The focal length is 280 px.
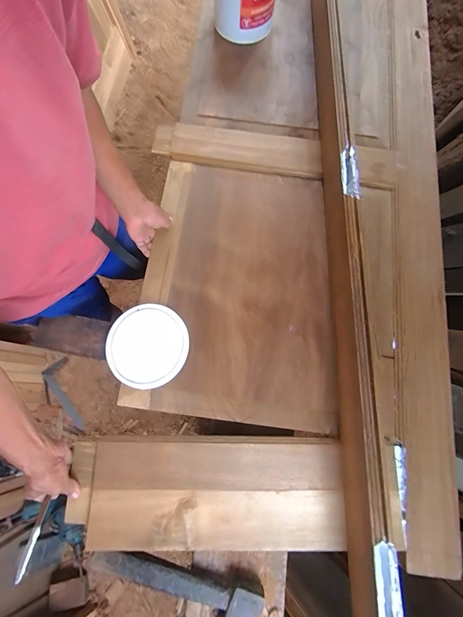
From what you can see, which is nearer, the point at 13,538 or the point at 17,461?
the point at 17,461

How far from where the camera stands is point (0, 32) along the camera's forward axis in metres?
0.180

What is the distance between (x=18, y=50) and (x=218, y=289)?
0.466 meters

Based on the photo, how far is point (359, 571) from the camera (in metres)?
0.477

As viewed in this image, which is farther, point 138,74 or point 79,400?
point 138,74

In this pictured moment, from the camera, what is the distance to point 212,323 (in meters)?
0.611

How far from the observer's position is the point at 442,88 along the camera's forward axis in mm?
1063

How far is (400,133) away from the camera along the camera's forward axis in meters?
0.747

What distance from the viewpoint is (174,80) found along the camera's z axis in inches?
63.13

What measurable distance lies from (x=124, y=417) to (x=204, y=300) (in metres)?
0.811

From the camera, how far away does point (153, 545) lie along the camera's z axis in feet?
1.653

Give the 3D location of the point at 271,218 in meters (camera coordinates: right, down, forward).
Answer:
(0.097, -0.220, 0.683)

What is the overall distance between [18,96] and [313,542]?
28.87 inches

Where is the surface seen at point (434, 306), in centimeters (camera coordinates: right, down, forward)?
(46.3, -0.5, 63.8)

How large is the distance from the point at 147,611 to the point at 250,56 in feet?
5.716

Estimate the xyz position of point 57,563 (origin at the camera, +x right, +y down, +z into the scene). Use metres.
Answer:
(-0.633, 0.929, 1.016)

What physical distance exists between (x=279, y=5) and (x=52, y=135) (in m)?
0.973

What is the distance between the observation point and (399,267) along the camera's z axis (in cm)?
65.5

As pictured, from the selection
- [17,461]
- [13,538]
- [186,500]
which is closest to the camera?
[17,461]

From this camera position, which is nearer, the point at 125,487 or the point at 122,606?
the point at 125,487

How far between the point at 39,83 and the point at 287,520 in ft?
2.274

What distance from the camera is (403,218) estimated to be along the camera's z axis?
67.0cm

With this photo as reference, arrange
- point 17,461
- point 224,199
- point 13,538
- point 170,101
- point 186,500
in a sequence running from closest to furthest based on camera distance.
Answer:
point 17,461 → point 186,500 → point 224,199 → point 13,538 → point 170,101
